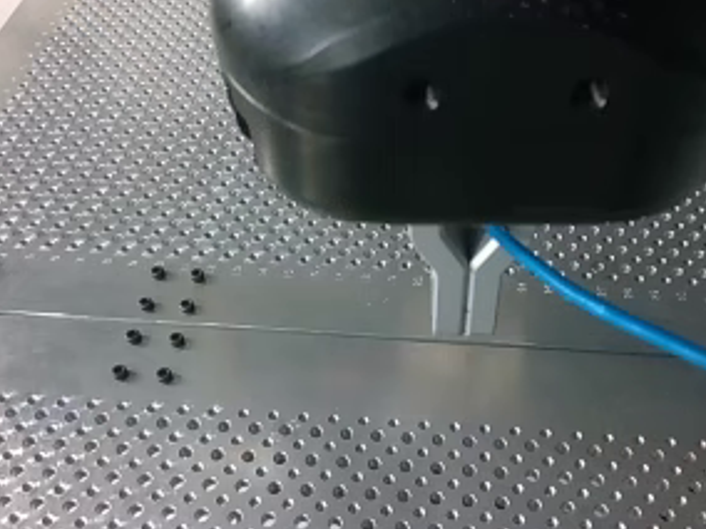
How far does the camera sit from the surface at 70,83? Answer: Depth: 75.4 cm.
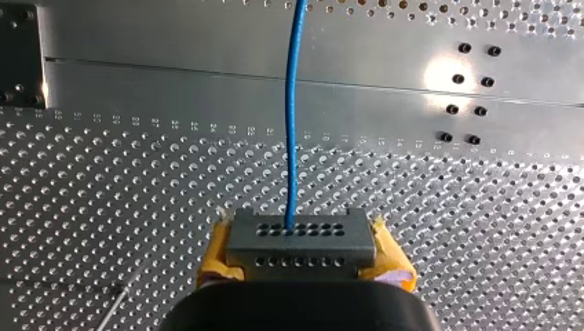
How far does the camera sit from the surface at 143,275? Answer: Depth: 48.8 cm.
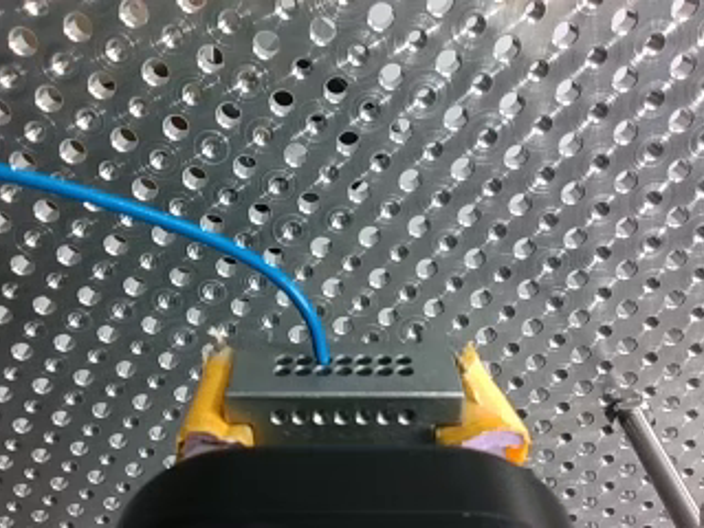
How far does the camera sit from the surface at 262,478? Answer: Depth: 8.0 cm.
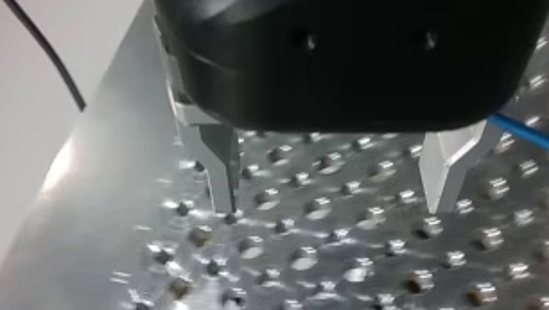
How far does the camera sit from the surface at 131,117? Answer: Depth: 23.8 cm.
